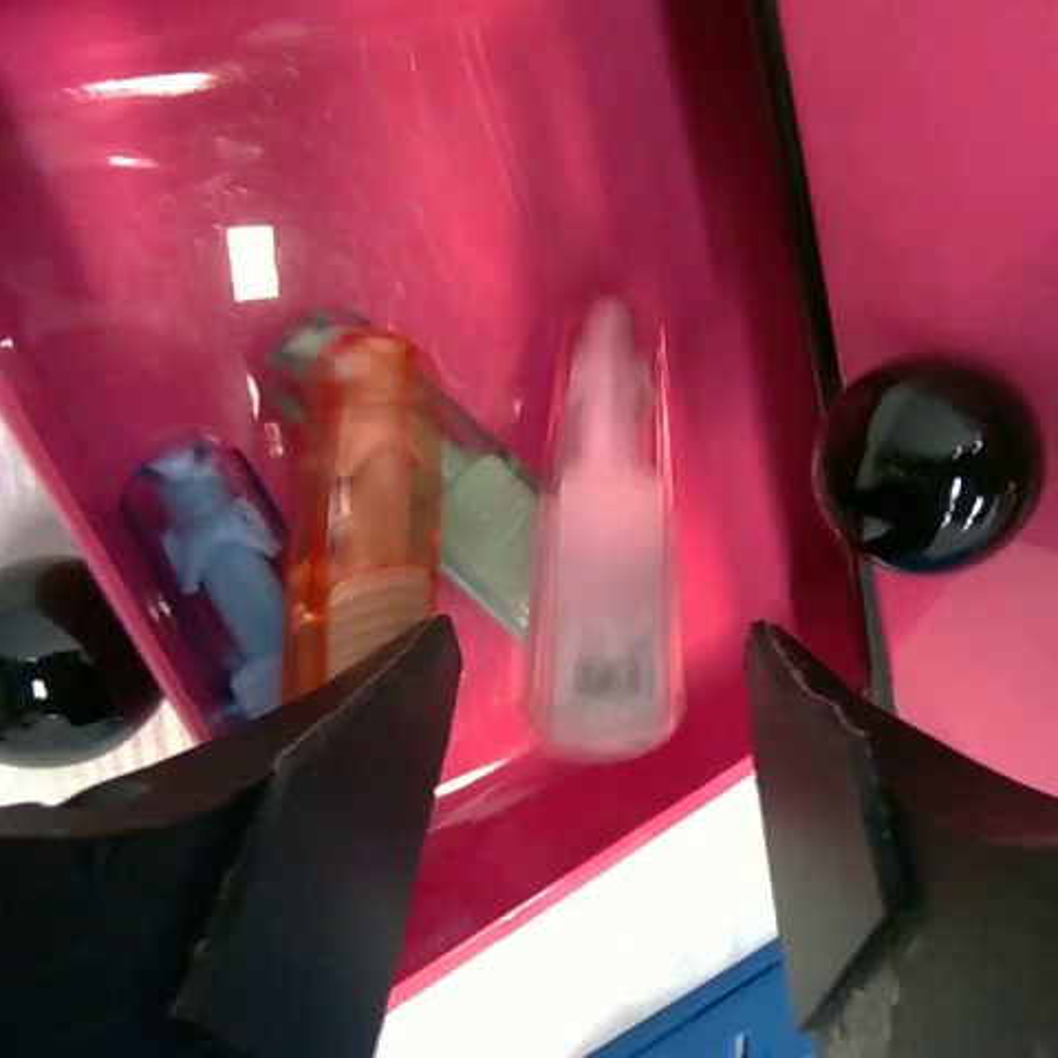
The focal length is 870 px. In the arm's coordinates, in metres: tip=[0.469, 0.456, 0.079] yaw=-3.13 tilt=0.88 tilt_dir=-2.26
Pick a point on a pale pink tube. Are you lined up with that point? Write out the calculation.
Pale pink tube: pixel (605, 552)
Spot straight below the gripper: (598, 637)
Error right in the image ≈ 0.001 m
Error up in the image ≈ 0.015 m
Image right, in the arm's axes = (cos(yaw), sin(yaw)) = (cos(-3.13), sin(-3.13)) = (-1.000, -0.012)
Image up, in the arm's axes = (-sin(yaw), cos(yaw)) = (0.012, -1.000)
Move = error right · image right + error up · image up = 0.001 · (-1.000, -0.012) + 0.015 · (0.012, -1.000) = (-0.001, -0.015) m
New position = tip + move = (0.469, 0.456) + (-0.001, -0.015) = (0.468, 0.441) m
Length of the move = √((-0.001)² + (-0.015)²) = 0.015 m
Lined up (within 0.02 m)? 0.015 < 0.02, so yes
